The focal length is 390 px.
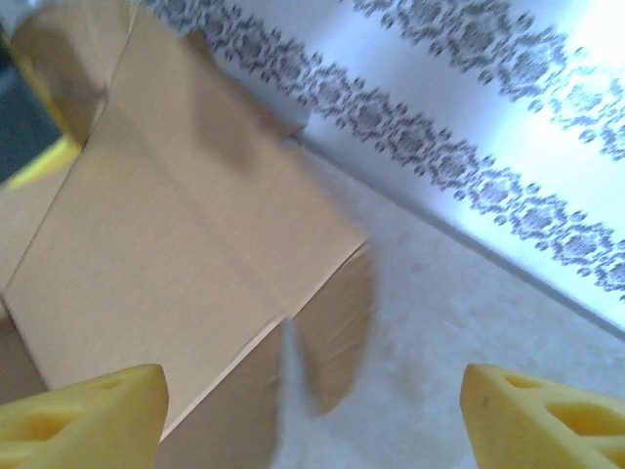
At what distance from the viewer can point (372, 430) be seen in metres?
0.315

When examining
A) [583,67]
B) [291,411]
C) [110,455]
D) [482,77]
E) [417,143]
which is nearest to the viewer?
[110,455]

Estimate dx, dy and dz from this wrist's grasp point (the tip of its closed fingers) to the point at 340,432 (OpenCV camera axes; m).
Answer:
(0.022, 0.120, 0.213)

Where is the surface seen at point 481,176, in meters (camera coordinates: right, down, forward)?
(0.203, -0.075, 0.460)

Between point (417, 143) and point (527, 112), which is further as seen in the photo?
point (417, 143)

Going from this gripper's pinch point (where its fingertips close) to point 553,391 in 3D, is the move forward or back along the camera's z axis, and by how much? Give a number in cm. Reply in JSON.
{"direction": "back", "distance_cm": 1.8}

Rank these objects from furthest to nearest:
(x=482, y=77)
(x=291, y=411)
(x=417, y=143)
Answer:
(x=417, y=143) > (x=482, y=77) > (x=291, y=411)

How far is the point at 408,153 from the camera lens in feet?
1.588

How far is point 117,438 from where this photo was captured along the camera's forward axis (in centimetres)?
7.2

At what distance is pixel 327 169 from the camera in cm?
50.2

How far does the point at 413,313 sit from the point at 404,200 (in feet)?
0.564

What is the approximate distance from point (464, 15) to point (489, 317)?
1.043 feet

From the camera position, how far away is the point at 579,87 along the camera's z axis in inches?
14.39

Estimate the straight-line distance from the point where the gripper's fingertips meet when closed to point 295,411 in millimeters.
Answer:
236

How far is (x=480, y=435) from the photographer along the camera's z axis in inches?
3.38

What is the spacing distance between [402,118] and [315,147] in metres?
0.125

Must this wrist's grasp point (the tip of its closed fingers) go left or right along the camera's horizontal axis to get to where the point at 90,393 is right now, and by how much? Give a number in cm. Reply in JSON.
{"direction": "left", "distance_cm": 4.4}

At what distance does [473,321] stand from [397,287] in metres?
0.092

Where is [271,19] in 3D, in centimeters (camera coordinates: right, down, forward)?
(-4.9, -26.5, 45.9)

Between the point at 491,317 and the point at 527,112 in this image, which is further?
the point at 491,317

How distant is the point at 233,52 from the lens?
1.670 feet

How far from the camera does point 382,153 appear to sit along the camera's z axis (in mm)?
500

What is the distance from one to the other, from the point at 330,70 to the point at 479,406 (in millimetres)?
451

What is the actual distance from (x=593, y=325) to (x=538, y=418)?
526mm

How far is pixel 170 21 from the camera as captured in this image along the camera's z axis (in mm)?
523

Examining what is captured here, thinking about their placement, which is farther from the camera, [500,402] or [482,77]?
[482,77]

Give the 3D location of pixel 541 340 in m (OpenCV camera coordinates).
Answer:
(0.262, 0.117, 0.436)
